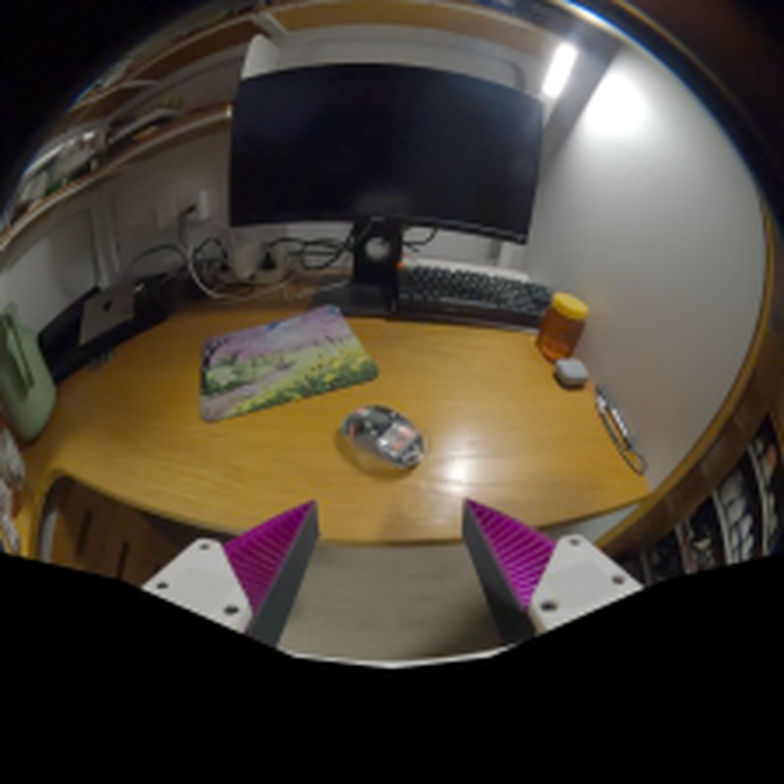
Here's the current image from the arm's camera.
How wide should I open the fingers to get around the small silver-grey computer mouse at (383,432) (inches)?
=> 1.9 inches
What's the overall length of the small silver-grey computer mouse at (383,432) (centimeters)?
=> 9.2 centimeters
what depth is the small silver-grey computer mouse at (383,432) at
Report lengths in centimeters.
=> 32.9 centimeters
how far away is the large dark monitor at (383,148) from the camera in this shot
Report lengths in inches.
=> 15.2 inches
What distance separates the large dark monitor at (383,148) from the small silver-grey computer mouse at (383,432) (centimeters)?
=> 44.9 centimeters
